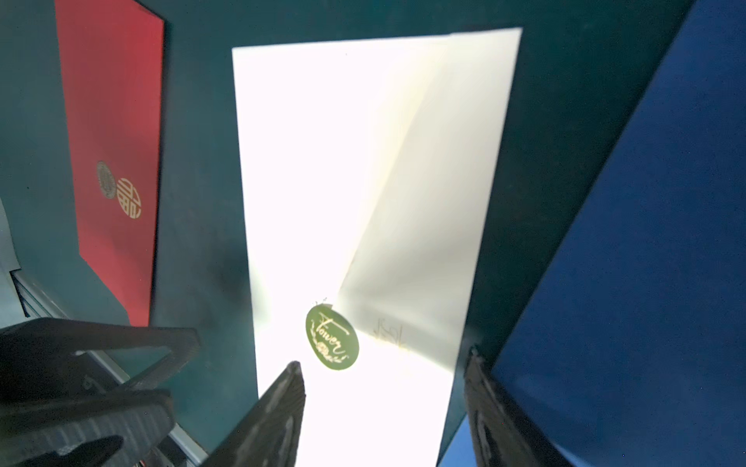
Suppose the red envelope and a cup placed at the exact middle of the image trade positions. Which way does the red envelope travel, right or left?
right
If the image were wrongly displayed as its mirror image, which way would one look from the red envelope to find the round dark-green seal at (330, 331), left or right?
left
